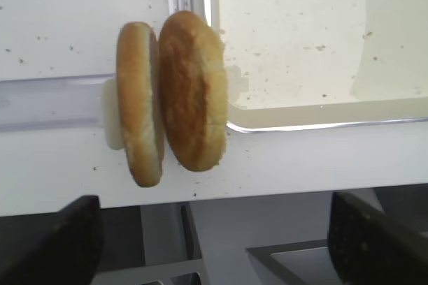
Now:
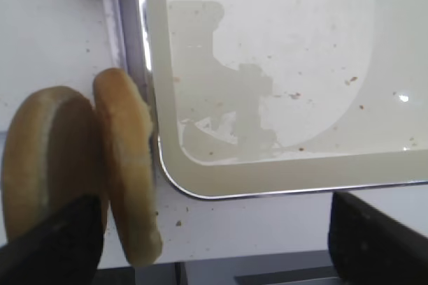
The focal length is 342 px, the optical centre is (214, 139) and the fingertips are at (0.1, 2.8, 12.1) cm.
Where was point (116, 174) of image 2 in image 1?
[192, 86]
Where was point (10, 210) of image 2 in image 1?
[125, 97]
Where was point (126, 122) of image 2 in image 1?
[207, 40]
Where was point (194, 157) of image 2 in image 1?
[233, 102]
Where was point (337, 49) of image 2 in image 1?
[355, 7]
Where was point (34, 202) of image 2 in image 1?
[144, 92]
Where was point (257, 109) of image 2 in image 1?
[290, 59]
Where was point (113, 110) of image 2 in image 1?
[194, 33]
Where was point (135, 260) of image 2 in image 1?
[204, 160]
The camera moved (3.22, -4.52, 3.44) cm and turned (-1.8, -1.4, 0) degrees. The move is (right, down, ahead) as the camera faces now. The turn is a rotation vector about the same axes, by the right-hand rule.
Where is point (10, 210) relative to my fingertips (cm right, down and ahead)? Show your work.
Same point in image 1: (125, 97)
Lens distortion: small
Corrected for the turn = (125, 97) rotated by (1.8, 1.4, 0) degrees = (134, 86)
Disparity in x = 134 - 10 = 124 px
Pixels from centre = 134 - 214 = -80 px
Depth = (focal length * move right - pixels from centre * move ahead) / disparity = (342 * 3.22 - (-80) * 3.44) / 124 = (1101.24 - (-275.2)) / 124 = 1376.44 / 124 = 11.1 cm
Right of the camera = (x - centre x) * depth / focal length = (10 - 214) * 11.1 / 342 = -6.6 cm
Down from the camera = (y - centre y) * depth / focal length = (210 - 139) * 11.1 / 342 = 2.3 cm
Offset = (right, down, depth) - fingertips = (-6.6, 2.3, 11.1) - (0.1, 2.8, 12.1) = (-6.7, -0.5, -1.0) cm
Between the fingers? no
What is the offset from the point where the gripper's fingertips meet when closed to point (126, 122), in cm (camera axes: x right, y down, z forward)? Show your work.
Same point in image 1: (207, 40)
Lens distortion: small
Corrected for the turn = (207, 40) rotated by (1.8, 1.4, 0) degrees = (215, 28)
Disparity in y = 28 - 122 = -94 px
Pixels from centre = 28 - 139 = -111 px
Depth = (focal length * move down - pixels from centre * move ahead) / disparity = (342 * (-4.52) - (-111) * 3.44) / (-94) = (-1545.84 - (-381.84)) / (-94) = -1164 / (-94) = 12.4 cm
Right of the camera = (x - centre x) * depth / focal length = (126 - 214) * 12.4 / 342 = -3.2 cm
Down from the camera = (y - centre y) * depth / focal length = (122 - 139) * 12.4 / 342 = -0.6 cm
Offset = (right, down, depth) - fingertips = (-3.2, -0.6, 12.4) - (0.1, 2.8, 12.1) = (-3.3, -3.4, 0.3) cm
Between the fingers? no
